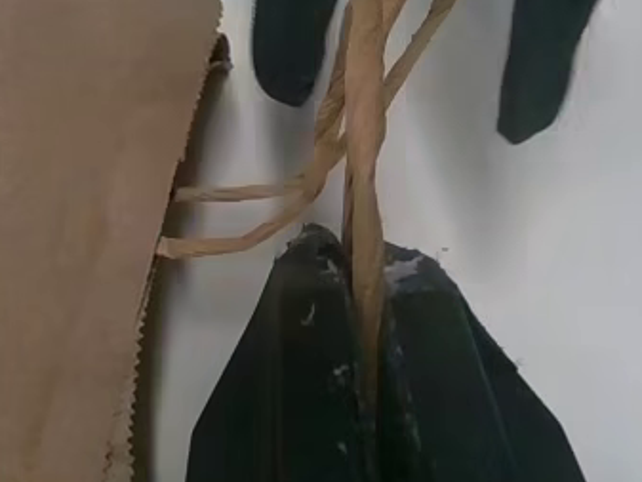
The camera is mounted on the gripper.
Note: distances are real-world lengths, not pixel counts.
As the crow flies, pixel (6,368) to pixel (16,147) is 1.4 inches.
Of pixel (294,391) and pixel (608,145), the one sitting further away is pixel (608,145).
Seen from the camera, of pixel (94,216) and pixel (341,351) the further one is pixel (94,216).
Measured from the camera, pixel (140,292) is 5.2 inches away.
Pixel (16,147) has a depth from the camera of 4.9 inches.
